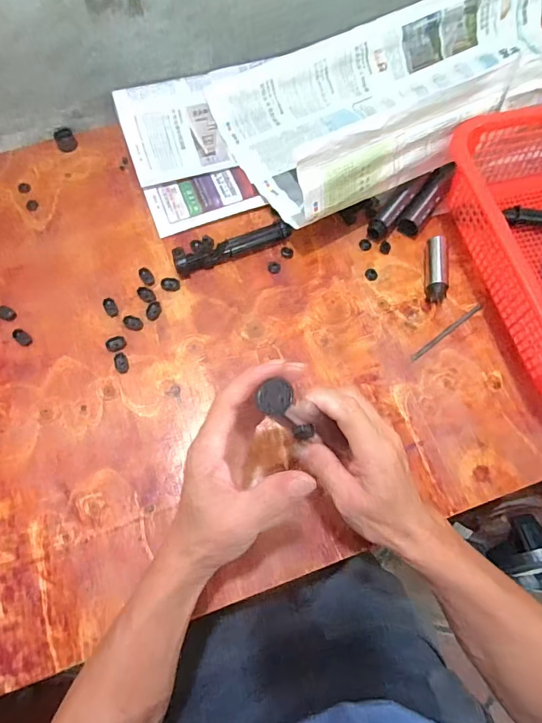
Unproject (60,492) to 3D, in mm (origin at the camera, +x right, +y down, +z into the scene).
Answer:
(-210, 132, 404)

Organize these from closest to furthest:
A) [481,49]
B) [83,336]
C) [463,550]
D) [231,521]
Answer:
[231,521] < [463,550] < [83,336] < [481,49]

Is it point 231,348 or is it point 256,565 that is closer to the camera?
point 256,565

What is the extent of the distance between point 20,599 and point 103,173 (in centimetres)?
49.6

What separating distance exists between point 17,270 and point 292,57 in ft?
1.459

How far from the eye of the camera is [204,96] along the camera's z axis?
0.551 meters

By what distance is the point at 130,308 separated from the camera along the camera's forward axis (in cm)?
47.7

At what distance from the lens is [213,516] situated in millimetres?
270

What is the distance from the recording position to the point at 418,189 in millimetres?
547

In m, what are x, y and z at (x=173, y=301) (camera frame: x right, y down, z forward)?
(-0.114, -0.067, 0.486)

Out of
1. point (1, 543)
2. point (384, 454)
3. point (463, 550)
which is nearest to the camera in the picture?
point (384, 454)

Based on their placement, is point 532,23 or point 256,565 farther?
point 532,23

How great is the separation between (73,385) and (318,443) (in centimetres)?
28.1

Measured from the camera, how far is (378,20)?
0.590 m

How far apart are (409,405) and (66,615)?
395mm

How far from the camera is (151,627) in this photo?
292mm

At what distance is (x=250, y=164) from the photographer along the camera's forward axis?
553mm

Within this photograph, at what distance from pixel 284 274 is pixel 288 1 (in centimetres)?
32.3

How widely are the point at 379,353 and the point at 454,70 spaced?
1.481 feet

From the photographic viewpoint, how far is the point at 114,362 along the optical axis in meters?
0.454

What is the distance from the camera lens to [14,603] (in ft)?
1.207

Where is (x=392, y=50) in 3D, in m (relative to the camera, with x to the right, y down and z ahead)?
(0.162, -0.420, 0.607)

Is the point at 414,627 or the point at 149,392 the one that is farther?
the point at 414,627
